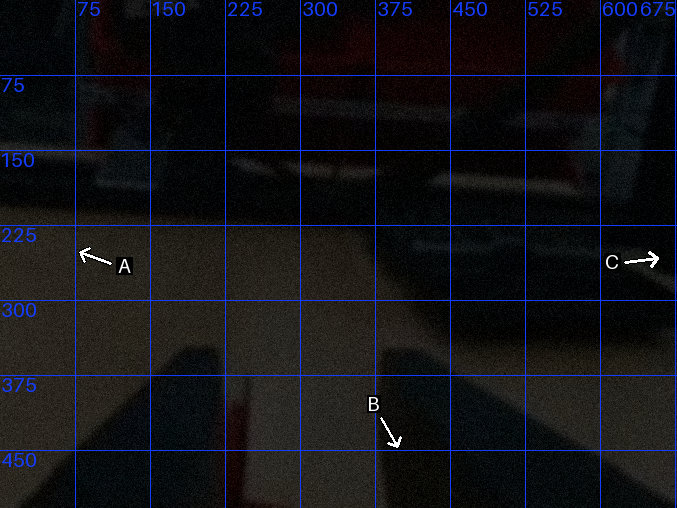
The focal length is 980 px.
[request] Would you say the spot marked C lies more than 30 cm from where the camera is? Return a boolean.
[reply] true
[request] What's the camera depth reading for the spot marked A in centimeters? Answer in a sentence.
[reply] The spot marked A has a depth from the camera of 65.3 cm.
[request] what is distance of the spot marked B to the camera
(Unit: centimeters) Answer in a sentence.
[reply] The depth of the spot marked B is 9.8 cm.
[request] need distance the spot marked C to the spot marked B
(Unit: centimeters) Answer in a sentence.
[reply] The estimated distance from the spot marked B to the spot marked C is 71.8 cm.
